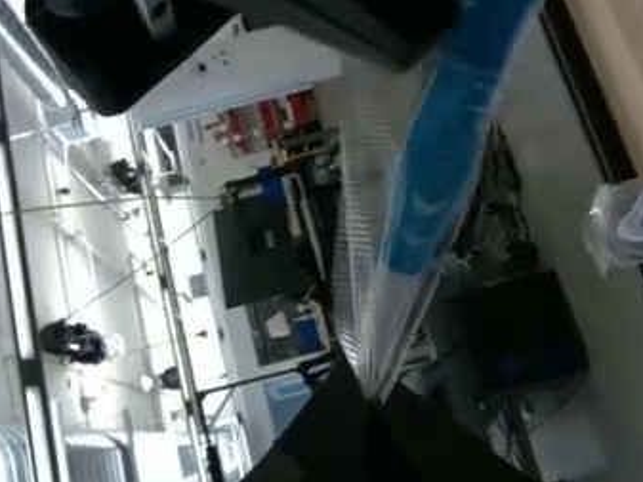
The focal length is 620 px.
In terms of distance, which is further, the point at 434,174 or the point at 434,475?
the point at 434,174

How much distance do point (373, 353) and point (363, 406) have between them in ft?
0.046

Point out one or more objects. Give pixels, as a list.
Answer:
- clear wrapper (455, 109)

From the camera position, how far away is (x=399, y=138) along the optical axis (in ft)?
0.340

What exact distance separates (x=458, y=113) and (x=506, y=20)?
16 millimetres

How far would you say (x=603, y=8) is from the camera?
554 mm

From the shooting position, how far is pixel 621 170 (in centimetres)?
55.5

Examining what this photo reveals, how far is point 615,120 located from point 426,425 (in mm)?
550

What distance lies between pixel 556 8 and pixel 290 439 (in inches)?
25.34

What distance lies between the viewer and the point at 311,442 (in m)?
0.074

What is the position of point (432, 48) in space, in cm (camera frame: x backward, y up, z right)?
(-10.0, 3.0, 1.7)

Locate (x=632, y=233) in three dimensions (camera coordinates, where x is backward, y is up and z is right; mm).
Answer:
(-179, 2, 89)

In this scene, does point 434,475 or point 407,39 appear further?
point 407,39

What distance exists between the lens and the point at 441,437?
7.6 centimetres

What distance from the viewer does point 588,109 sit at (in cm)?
58.5

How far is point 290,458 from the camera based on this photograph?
2.76 inches

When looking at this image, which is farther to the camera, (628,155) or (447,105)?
(628,155)

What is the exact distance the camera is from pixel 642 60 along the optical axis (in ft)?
1.670
